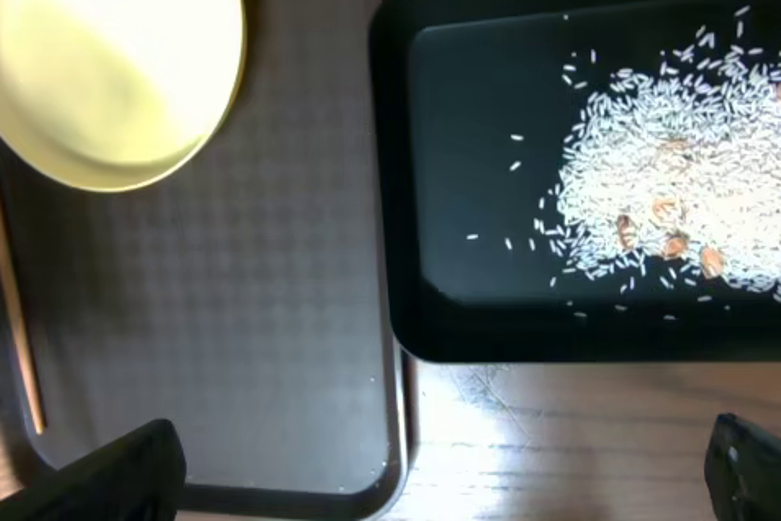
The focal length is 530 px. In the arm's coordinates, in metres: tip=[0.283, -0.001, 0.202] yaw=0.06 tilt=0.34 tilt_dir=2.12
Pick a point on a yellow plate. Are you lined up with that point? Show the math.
Yellow plate: at (102, 56)
Where the gripper would land: (497, 282)
Gap right in the image ~ -0.239 m
Gap up in the image ~ 0.132 m
Image right, in the arm's axes = (cos(yaw), sin(yaw)) = (cos(0.06), sin(0.06)) = (0.998, 0.060)
Image up, in the arm's axes = (-sin(yaw), cos(yaw)) = (-0.060, 0.998)
Move = gap right * image right + gap up * image up = -0.239 * (0.998, 0.060) + 0.132 * (-0.060, 0.998) = (-0.246, 0.117) m
New position = tip + move = (0.283, -0.001) + (-0.246, 0.117) = (0.037, 0.116) m
Distance to move = sqrt((-0.246)**2 + 0.117**2) = 0.272 m
Lined up (within 0.02 m)? 0.272 >= 0.02, so no
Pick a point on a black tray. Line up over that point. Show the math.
Black tray: at (474, 40)
Where the gripper would land: (497, 282)
Gap right in the image ~ -0.014 m
Gap up in the image ~ 0.131 m
Image right, in the arm's axes = (cos(yaw), sin(yaw)) = (cos(0.06), sin(0.06)) = (0.998, 0.060)
Image up, in the arm's axes = (-sin(yaw), cos(yaw)) = (-0.060, 0.998)
Move = gap right * image right + gap up * image up = -0.014 * (0.998, 0.060) + 0.131 * (-0.060, 0.998) = (-0.022, 0.130) m
New position = tip + move = (0.283, -0.001) + (-0.022, 0.130) = (0.261, 0.129) m
Distance to move = sqrt((-0.022)**2 + 0.130**2) = 0.132 m
Lined up to begin with (within 0.02 m)? 0.132 >= 0.02, so no
